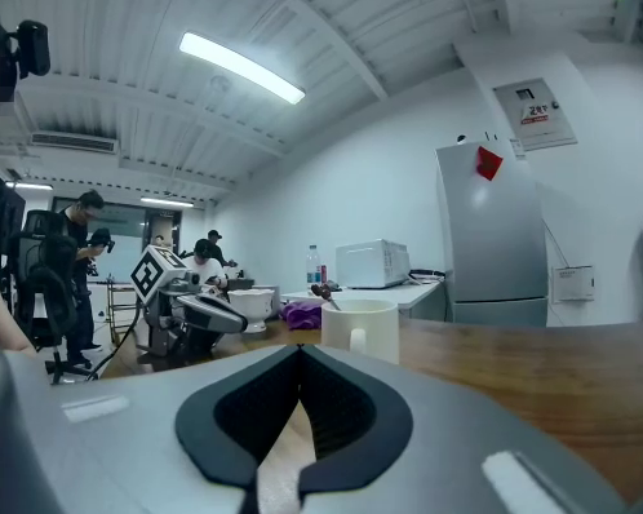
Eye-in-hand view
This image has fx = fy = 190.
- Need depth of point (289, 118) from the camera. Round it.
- It's roughly 2.2 m from the lens.
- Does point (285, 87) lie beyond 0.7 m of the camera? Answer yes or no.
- yes
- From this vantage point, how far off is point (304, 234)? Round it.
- Roughly 2.4 m.
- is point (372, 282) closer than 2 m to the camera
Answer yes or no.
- yes
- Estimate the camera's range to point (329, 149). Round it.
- I'd estimate 2.2 m.
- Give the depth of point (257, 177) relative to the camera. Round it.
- It's 3.2 m away.
